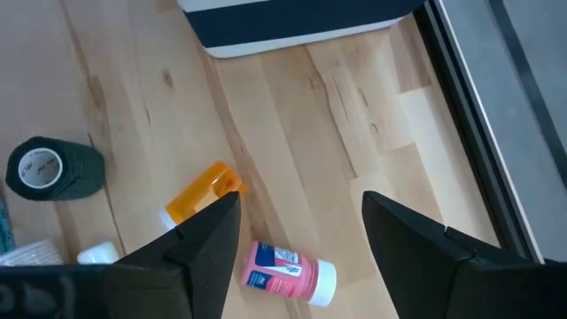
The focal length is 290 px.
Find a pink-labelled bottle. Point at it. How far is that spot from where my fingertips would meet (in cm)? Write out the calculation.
Where the fingertips would meet: pixel (310, 208), depth: about 10.9 cm
Pink-labelled bottle: pixel (288, 272), depth: about 24.0 cm
Forward = object depth - fingertip depth = 24.0 - 10.9 = 13.1 cm
Right of the fingertips: about -0.6 cm
Down from the fingertips: about 7.5 cm
Straight-line distance = sqrt(forward^2 + right^2 + down^2) = sqrt(13.1^2 + (-0.6)^2 + 7.5^2) = 15.1 cm
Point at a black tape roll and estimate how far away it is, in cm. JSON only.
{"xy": [53, 168], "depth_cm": 22.5}
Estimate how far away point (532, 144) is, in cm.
132.7
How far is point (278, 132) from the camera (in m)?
0.290
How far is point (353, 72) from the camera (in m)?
0.307
